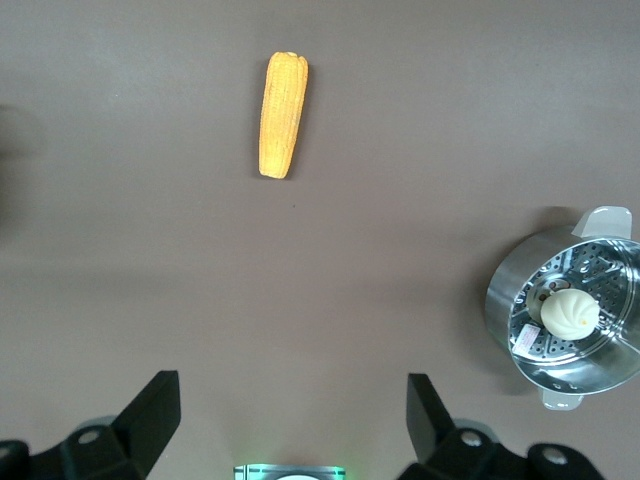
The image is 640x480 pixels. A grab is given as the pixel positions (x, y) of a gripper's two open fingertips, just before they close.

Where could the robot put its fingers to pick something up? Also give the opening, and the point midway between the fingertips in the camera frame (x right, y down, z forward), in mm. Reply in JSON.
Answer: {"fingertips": [[548, 335], [588, 290]], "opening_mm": 90, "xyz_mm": [376, 110, 588]}

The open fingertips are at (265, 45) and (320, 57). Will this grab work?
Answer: No

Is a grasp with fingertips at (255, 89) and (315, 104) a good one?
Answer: Yes

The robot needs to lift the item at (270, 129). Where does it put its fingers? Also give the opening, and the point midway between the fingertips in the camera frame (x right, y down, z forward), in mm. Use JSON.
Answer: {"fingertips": [[255, 111], [307, 123]], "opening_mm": 70, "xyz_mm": [-54, -163, 508]}

